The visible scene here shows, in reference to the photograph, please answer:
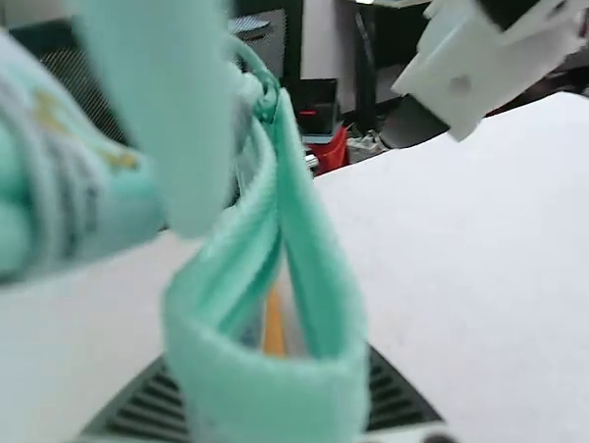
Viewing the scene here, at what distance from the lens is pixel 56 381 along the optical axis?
1.047 feet

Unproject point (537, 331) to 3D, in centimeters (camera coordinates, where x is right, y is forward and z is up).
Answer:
(17.1, 32.2, -7.7)

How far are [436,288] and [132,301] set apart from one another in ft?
0.816

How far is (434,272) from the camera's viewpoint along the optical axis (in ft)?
1.211

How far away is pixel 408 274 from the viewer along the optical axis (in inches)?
14.52

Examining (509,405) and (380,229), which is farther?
(380,229)

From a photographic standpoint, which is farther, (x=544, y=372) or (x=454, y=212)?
(x=454, y=212)

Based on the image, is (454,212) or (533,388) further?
(454,212)

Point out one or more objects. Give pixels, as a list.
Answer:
- orange-yellow pencil (273, 324)

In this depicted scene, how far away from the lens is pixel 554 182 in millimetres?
457

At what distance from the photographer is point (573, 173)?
0.468 metres

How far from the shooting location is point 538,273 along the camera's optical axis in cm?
36.3

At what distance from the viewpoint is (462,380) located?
0.296m

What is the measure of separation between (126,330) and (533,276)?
324 mm

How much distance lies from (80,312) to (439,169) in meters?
0.376

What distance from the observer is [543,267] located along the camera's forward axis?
36.8 cm

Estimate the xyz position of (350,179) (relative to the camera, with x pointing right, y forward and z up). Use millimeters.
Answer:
(60, 478, 45)

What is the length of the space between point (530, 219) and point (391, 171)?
0.460ft
